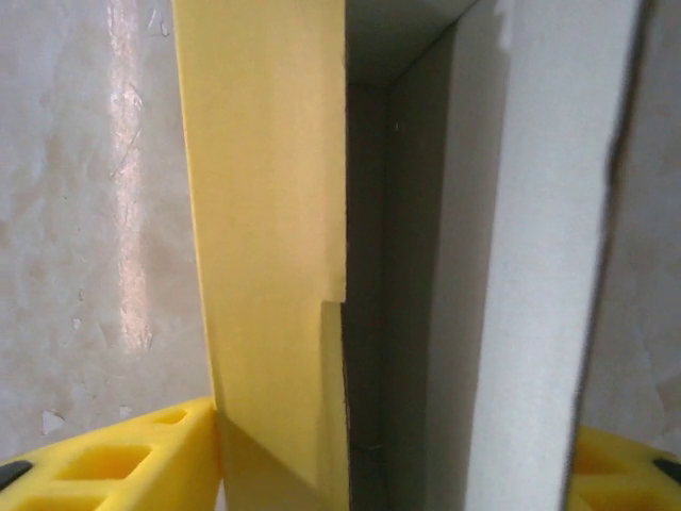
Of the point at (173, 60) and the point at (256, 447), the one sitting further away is the point at (173, 60).
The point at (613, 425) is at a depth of 0.23 metres.
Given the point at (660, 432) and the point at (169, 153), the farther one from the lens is the point at (660, 432).
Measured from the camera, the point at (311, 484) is 0.08 metres away.
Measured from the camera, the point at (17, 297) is 0.22 metres away.
